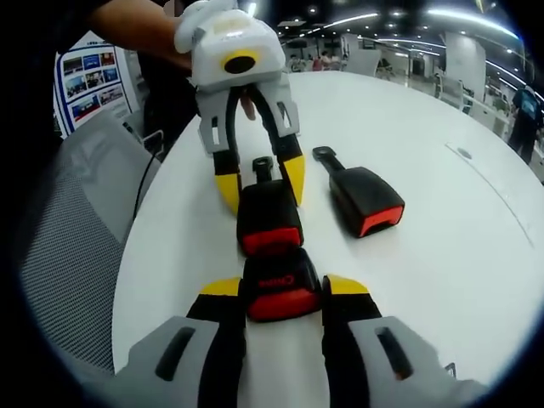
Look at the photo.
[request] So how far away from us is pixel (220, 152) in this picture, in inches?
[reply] 6.3 inches.
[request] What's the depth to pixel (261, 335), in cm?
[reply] 10.0 centimetres.
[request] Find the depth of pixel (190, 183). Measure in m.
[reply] 0.251 metres.
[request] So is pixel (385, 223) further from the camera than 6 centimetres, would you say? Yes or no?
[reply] Yes.
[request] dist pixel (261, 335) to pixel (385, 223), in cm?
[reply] 13.5 centimetres.
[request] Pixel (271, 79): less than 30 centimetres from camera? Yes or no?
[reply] Yes.
